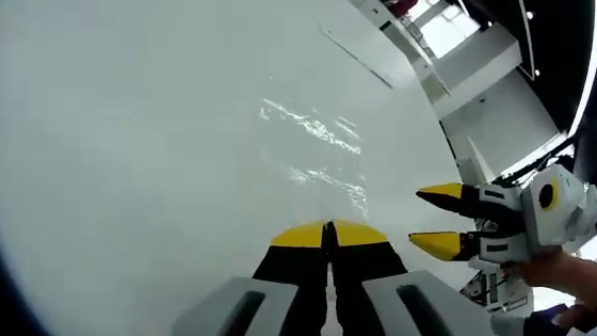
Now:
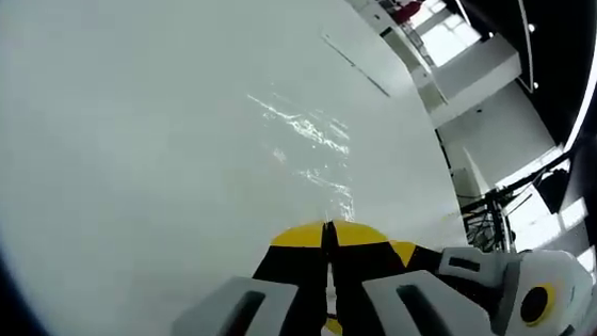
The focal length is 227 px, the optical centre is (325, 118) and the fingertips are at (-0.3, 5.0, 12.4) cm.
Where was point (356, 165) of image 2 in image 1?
[366, 162]
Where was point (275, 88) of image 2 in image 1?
[282, 88]
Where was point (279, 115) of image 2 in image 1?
[290, 116]
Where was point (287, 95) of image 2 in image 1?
[288, 94]
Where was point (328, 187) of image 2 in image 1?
[341, 186]
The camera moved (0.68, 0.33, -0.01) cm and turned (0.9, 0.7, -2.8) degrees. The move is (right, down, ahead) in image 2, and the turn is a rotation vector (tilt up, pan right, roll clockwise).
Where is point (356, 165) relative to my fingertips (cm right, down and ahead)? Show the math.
Match in image 1: (366, 162)
Lens distortion: small
Without the rotation = (366, 162) rotated by (-0.9, -0.7, 2.8) degrees = (361, 168)
Disparity in x = 361 − 356 = 5 px, too small to triangulate
Estimated depth ≈ 33.9 cm
Right of the camera ≈ 4.8 cm
Down from the camera ≈ 7.3 cm
Offset = (right, down, depth) − fingertips = (4.8, 7.3, 33.9) − (-0.3, 5.0, 12.4) = (5.1, 2.3, 21.5) cm
Between the fingers? no
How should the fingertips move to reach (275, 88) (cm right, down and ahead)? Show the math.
Match in image 1: (282, 88)
Lens distortion: small
Without the rotation = (282, 88) rotated by (-0.9, -0.7, 2.8) degrees = (281, 89)
Disparity in x = 281 − 275 = 6 px, too small to triangulate
Estimated depth ≈ 29.7 cm
Right of the camera = (x − centre x) × depth / focal length = (275 − 325) × 29.7 / 227 = -6.5 cm
Down from the camera = (y − centre y) × depth / focal length = (88 − 118) × 29.7 / 227 = -3.9 cm
Offset = (right, down, depth) − fingertips = (-6.5, -3.9, 29.7) − (-0.3, 5.0, 12.4) = (-6.2, -8.9, 17.3) cm
Between the fingers? no
